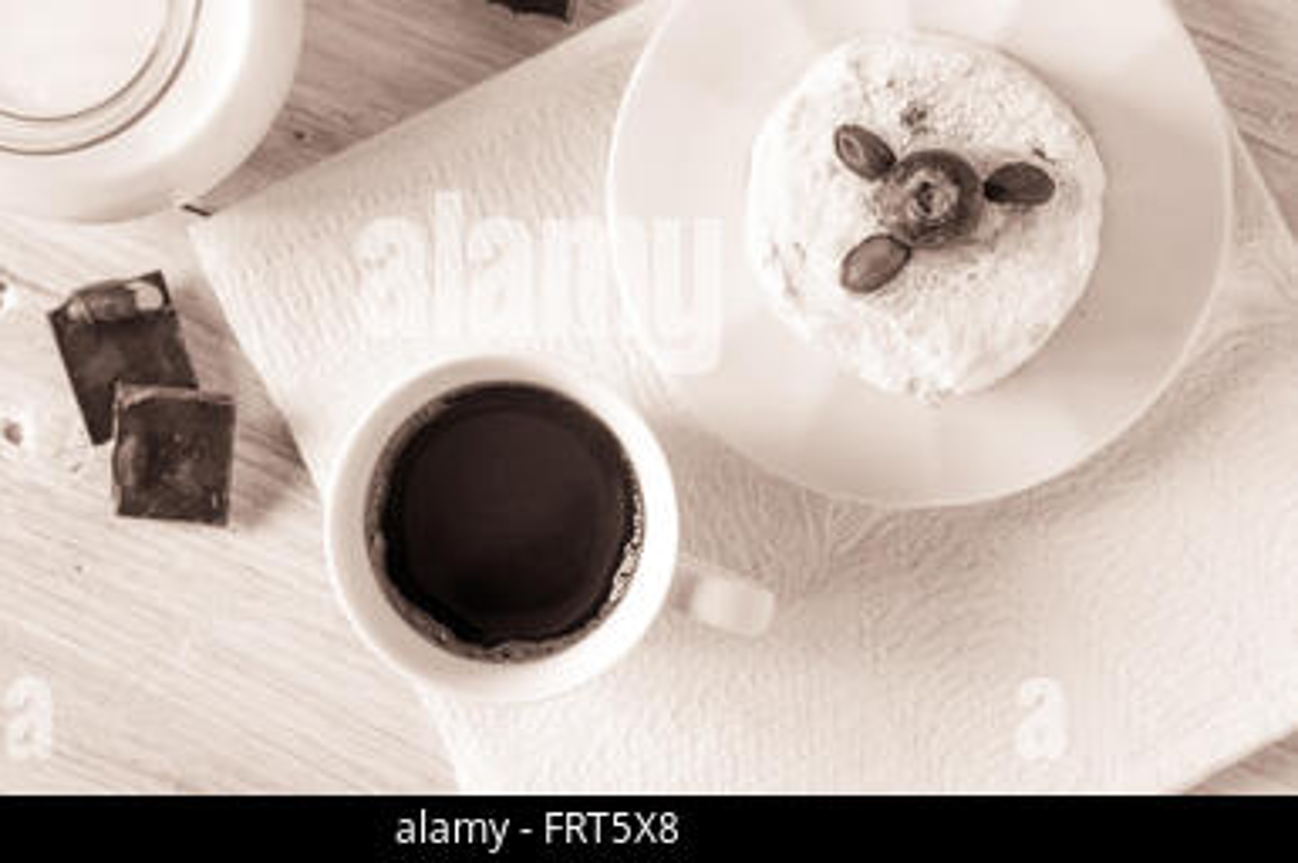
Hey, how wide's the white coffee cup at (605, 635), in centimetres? About 7.9 cm across.
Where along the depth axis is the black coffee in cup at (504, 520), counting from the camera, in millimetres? Close to 616 mm.
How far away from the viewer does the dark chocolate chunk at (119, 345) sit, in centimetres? The depth is 62.9 cm.
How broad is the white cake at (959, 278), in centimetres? I'd say 8.7 cm.
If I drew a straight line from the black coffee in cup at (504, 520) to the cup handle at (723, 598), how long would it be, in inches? About 2.6 in, straight-line.
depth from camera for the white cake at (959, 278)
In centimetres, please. It's about 58.4 cm away.
